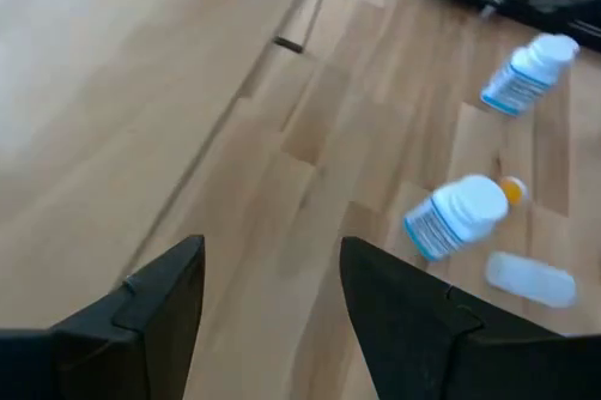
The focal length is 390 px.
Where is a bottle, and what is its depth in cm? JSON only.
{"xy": [524, 78], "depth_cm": 42.1}
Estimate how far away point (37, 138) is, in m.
0.201
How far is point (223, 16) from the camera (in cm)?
25.7
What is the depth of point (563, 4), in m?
0.519
